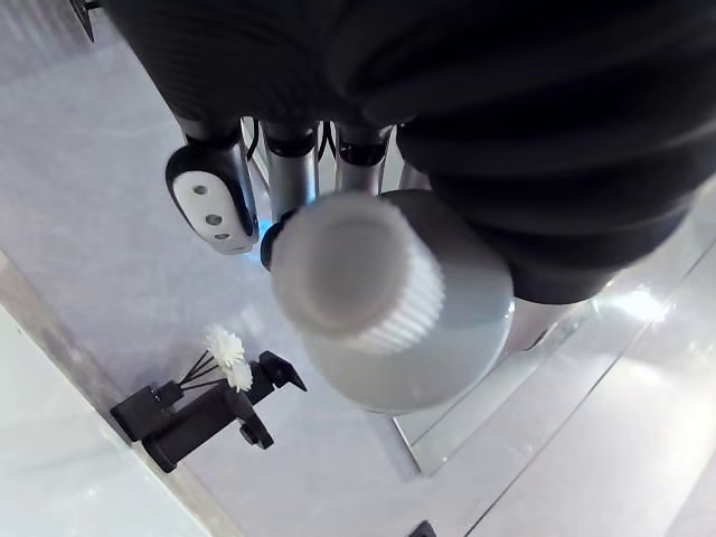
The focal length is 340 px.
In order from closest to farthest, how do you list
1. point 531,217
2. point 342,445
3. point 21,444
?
point 531,217 < point 21,444 < point 342,445

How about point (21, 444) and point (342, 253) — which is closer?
point (342, 253)

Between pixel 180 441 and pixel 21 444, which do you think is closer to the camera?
pixel 21 444

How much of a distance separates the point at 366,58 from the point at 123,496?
0.40m

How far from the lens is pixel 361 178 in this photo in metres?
0.13

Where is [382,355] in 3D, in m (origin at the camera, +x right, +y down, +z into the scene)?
(0.003, 0.016, 0.069)

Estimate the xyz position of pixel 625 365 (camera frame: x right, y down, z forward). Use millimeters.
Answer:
(700, 236, 908)

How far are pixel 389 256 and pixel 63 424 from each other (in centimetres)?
34.9

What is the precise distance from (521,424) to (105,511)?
751 millimetres

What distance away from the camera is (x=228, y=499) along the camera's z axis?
44.8 cm

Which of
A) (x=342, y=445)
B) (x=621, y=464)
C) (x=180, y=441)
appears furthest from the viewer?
(x=621, y=464)

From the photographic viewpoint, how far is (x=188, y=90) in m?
0.06

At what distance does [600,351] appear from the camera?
2.964 feet

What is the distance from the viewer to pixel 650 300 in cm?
101.4

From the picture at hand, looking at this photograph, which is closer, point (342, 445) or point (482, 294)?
point (482, 294)

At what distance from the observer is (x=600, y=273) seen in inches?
2.54

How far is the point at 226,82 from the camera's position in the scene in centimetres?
6.1

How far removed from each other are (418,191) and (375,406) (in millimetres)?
51

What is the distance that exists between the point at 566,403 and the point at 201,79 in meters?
1.00

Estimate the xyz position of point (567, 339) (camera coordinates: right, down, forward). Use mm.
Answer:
(509, 156, 852)

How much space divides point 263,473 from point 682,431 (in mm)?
1286

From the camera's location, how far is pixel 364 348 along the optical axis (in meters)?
0.07

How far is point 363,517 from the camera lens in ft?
1.82
